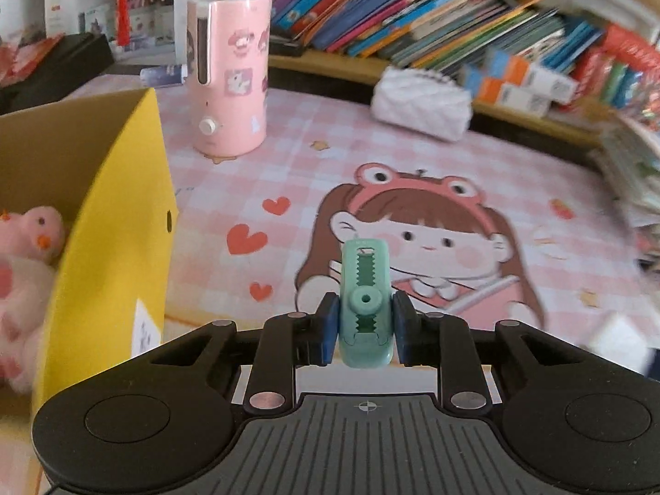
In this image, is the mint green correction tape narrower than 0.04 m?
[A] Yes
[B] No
A
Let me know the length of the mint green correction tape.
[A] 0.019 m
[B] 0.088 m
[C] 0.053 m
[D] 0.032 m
C
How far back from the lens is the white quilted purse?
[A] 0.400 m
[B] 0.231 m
A
